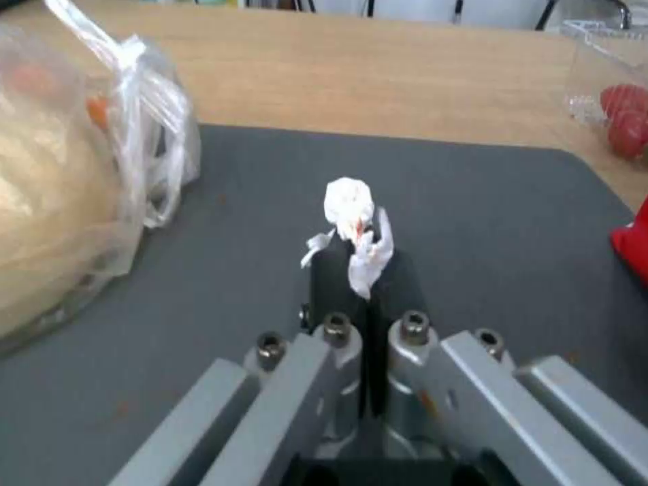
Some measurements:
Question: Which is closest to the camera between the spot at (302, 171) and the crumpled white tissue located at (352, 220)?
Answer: Between the spot at (302, 171) and the crumpled white tissue located at (352, 220), the one that comes first in depth is the crumpled white tissue located at (352, 220).

